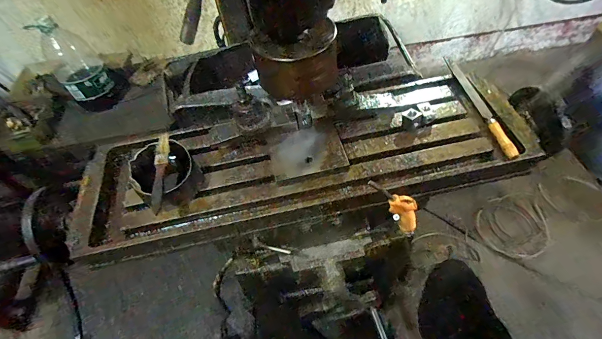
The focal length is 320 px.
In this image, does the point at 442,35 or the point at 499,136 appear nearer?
the point at 499,136

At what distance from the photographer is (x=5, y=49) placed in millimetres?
1582

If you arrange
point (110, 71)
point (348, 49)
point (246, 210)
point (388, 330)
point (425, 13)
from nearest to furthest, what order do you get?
point (246, 210) < point (388, 330) < point (348, 49) < point (110, 71) < point (425, 13)

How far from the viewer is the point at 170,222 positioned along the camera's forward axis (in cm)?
52.9

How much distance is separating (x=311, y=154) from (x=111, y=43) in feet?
4.90

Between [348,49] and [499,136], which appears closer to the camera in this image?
[499,136]

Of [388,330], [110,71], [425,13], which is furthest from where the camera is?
[425,13]

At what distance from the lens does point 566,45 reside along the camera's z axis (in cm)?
194.2

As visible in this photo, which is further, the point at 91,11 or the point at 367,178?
the point at 91,11

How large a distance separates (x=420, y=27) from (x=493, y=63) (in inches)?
24.07

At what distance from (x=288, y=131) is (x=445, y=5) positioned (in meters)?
1.62

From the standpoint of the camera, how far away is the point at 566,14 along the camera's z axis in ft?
5.88

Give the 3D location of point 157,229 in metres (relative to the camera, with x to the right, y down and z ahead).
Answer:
(-0.238, 0.100, 0.528)

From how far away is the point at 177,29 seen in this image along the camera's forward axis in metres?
1.58

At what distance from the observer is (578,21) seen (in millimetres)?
1842

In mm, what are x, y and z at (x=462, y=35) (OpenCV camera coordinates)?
(963, -801, 1894)

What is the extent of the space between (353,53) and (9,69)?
181.5cm

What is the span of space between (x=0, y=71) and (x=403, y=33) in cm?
213.7

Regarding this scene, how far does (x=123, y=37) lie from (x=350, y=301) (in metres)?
1.61

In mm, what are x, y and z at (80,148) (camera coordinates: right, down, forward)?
(-805, -76, 1158)

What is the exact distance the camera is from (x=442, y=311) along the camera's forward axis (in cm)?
64.8

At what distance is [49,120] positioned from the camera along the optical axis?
135.6 centimetres

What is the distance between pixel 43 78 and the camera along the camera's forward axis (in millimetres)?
1406
